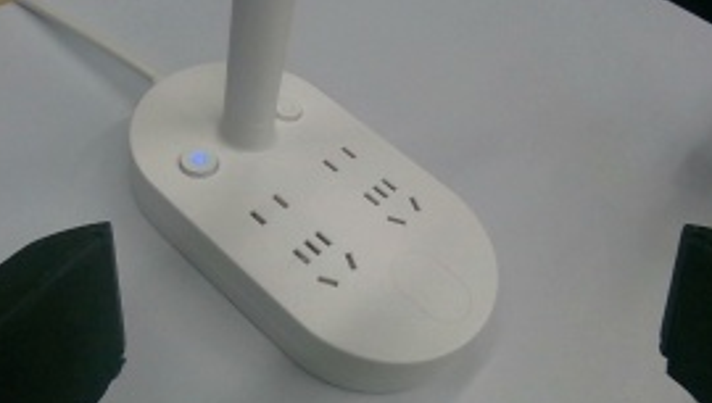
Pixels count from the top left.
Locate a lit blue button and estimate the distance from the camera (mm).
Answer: (196, 161), 234 mm
